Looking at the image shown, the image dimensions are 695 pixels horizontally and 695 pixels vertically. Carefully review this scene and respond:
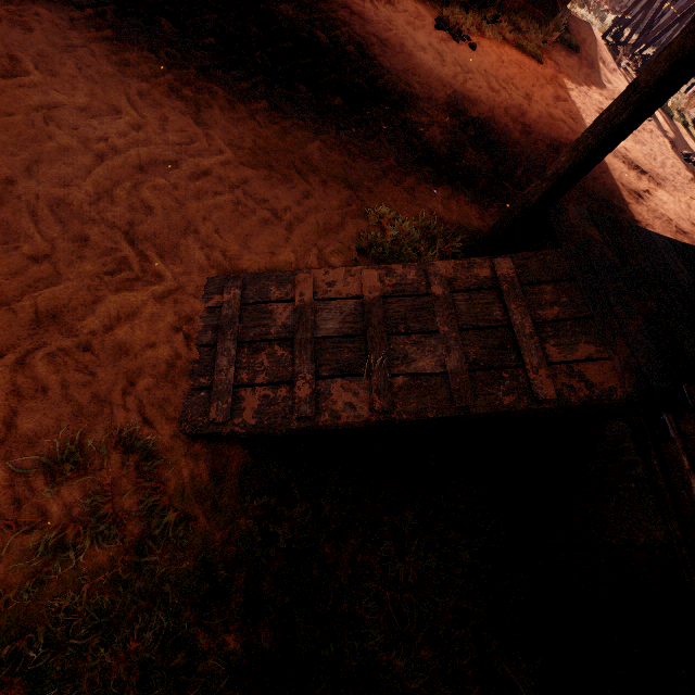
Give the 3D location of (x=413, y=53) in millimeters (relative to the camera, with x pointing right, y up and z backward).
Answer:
(1006, 4497, -5320)

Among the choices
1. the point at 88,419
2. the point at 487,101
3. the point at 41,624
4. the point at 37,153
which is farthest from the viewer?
the point at 487,101

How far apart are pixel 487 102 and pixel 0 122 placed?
19.9 ft

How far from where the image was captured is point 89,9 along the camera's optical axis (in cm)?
311

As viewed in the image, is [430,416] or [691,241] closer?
[430,416]

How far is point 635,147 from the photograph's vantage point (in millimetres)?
7371

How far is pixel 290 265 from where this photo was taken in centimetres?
267

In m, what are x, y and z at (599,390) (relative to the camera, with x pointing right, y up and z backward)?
(1.37, -0.23, -1.88)

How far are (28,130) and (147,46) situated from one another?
158 cm

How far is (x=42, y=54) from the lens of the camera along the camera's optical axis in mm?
2729

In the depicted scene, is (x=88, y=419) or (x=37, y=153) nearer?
(x=88, y=419)

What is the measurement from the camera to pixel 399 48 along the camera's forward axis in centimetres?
520

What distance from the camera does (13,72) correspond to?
8.38 ft

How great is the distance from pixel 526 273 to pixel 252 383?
1.86 meters

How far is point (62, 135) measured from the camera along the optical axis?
245cm

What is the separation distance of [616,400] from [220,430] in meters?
2.13

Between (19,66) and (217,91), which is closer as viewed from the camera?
(19,66)

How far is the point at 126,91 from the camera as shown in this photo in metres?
2.86

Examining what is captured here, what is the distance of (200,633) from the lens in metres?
1.58

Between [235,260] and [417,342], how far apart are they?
144cm

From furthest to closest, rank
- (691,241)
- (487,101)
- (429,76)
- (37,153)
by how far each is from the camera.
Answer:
(691,241), (487,101), (429,76), (37,153)

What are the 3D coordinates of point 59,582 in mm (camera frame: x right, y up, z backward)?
(-1230, -1003, -1482)

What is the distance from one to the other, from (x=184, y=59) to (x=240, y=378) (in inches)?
131
